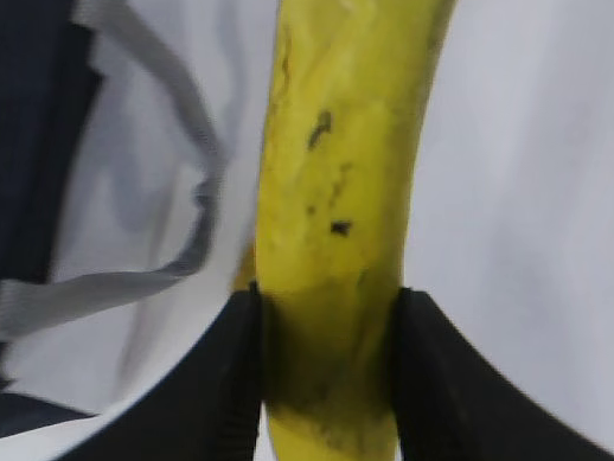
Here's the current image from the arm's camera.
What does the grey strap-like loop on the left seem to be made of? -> Fabric or webbing
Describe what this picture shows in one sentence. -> A close-up view shows a spotted yellow banana-like object between two dark gripper fingers, with a pale surface behind it and a blurry grey strap and dark material on the left.
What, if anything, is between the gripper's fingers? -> A long yellow object with dark spots, which looks like a banana, is between the fingers.
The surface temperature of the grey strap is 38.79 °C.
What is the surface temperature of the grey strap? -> The grey strap's surface temperature is 38.79 °C.
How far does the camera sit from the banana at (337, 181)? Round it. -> 10 centimeters
